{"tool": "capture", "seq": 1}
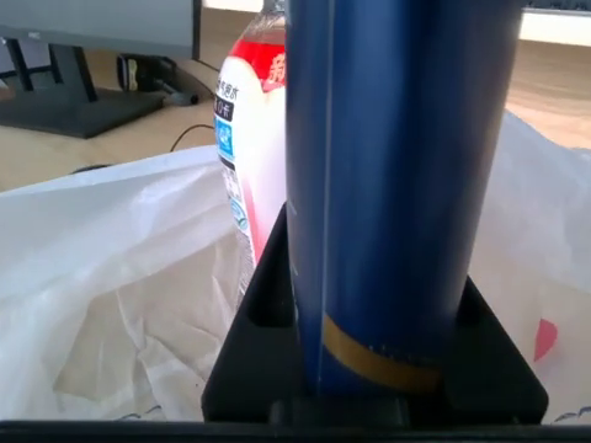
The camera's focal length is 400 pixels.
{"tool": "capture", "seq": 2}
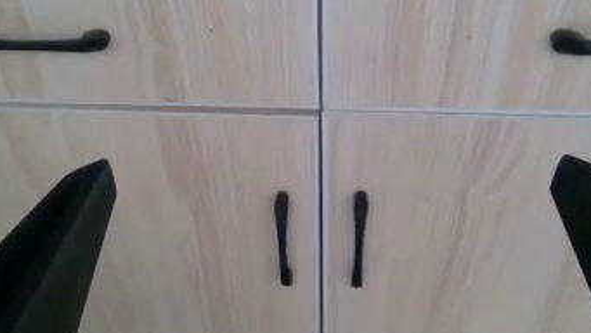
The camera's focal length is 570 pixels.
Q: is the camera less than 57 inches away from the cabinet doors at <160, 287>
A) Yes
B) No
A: A
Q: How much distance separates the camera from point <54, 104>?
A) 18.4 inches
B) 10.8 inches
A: A
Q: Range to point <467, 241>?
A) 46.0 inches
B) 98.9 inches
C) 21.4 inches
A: C
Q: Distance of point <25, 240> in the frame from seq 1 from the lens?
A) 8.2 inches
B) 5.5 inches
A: A
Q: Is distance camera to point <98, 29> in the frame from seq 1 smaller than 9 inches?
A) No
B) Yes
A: A
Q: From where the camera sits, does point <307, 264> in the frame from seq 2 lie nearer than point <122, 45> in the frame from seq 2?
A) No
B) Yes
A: A
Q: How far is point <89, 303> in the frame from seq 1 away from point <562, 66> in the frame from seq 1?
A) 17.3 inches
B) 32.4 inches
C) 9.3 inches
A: A
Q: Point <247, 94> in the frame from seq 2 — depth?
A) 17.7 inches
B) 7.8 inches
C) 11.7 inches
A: A
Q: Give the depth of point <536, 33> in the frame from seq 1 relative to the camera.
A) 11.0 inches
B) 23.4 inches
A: A
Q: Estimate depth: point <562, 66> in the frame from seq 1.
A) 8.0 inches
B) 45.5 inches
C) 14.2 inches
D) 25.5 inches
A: C
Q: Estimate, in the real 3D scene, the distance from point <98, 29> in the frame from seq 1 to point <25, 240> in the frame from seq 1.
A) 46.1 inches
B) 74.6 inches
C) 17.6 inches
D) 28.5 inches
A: C
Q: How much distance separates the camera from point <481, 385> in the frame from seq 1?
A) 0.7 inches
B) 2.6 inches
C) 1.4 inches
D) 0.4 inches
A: B
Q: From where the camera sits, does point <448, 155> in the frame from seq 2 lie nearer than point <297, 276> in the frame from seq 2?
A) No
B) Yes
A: B
